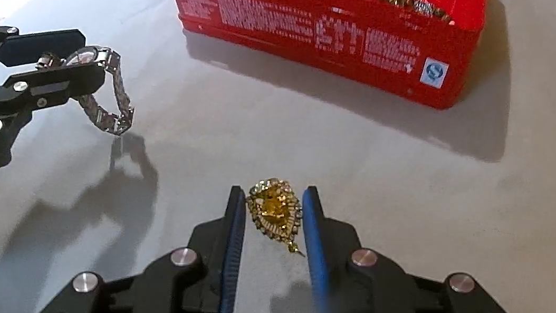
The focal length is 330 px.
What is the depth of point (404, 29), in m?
0.176
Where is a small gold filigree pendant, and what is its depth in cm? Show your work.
Location: (276, 208)
Edge pixels: (273, 240), (274, 178)
Size in pixels = √((274 − 273)² + (240 − 178)²) = 62 px
Real size ≈ 2.5 cm
Depth = focal length × real size ÷ size in pixels = 330 × 2.5 ÷ 62 = 13.3 cm
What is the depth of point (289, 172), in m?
0.185
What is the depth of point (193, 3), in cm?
25.4
